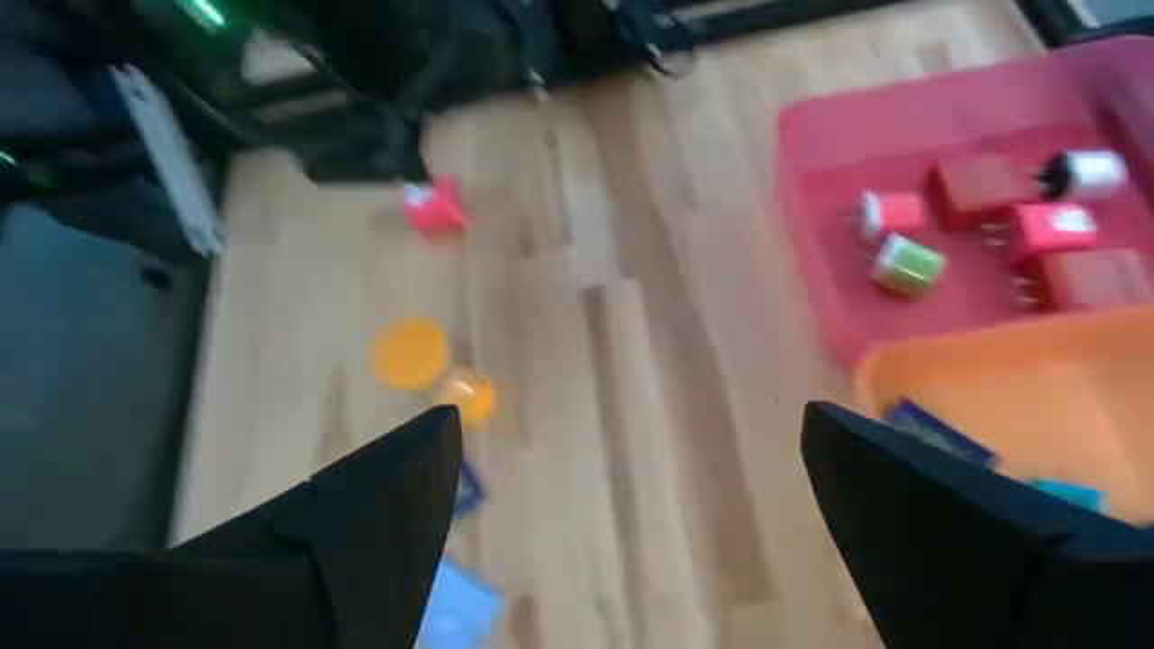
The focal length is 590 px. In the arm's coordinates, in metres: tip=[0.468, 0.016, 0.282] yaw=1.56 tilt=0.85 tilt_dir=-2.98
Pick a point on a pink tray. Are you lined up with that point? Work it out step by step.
Pink tray: at (821, 287)
Going straight down, the gripper lands at: (697, 564)
Gap right in the image ≈ 0.094 m
Gap up in the image ≈ 0.160 m
Image right, in the arm's axes = (cos(yaw), sin(yaw)) = (cos(1.56), sin(1.56)) = (0.011, 1.000)
Image up, in the arm's axes = (-sin(yaw), cos(yaw)) = (-1.000, 0.011)
Move = gap right × image right + gap up × image up = 0.094 × (0.011, 1.000) + 0.160 × (-1.000, 0.011) = (-0.159, 0.096) m
Goal = tip + move = (0.468, 0.016) + (-0.159, 0.096) = (0.309, 0.112) m
Distance to move = √((-0.159)² + 0.096²) = 0.186 m
Lined up (within 0.02 m)? 0.186 ≥ 0.02, so no
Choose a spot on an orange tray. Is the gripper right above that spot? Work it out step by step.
Orange tray: at (902, 368)
Going straight down, the gripper lands at: (697, 564)
Gap right in the image ≈ 0.134 m
Gap up in the image ≈ 0.105 m
Image right, in the arm's axes = (cos(yaw), sin(yaw)) = (cos(1.56), sin(1.56)) = (0.011, 1.000)
Image up, in the arm's axes = (-sin(yaw), cos(yaw)) = (-1.000, 0.011)
Move = gap right × image right + gap up × image up = 0.134 × (0.011, 1.000) + 0.105 × (-1.000, 0.011) = (-0.104, 0.135) m
Goal = tip + move = (0.468, 0.016) + (-0.104, 0.135) = (0.364, 0.151) m
Distance to move = √((-0.104)² + 0.135²) = 0.170 m
Lined up (within 0.02 m)? 0.170 ≥ 0.02, so no
